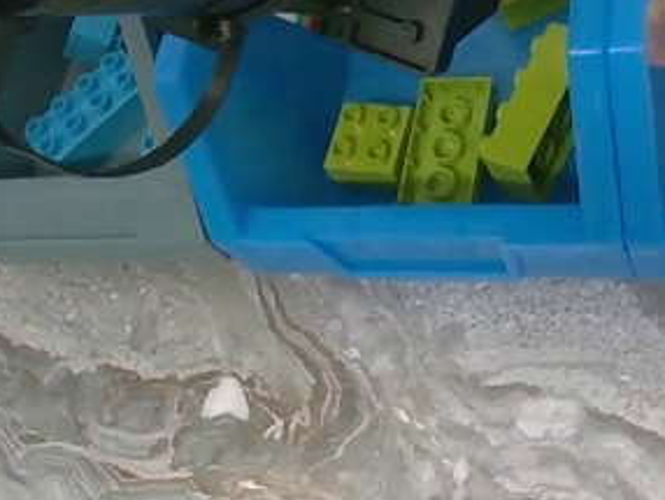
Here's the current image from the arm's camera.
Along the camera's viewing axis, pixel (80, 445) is 40.2 cm out.
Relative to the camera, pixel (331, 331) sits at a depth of 37.4 cm.
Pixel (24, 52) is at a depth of 48.0 cm.
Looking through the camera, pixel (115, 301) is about 42.6 cm away.
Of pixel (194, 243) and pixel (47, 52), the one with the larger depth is pixel (47, 52).
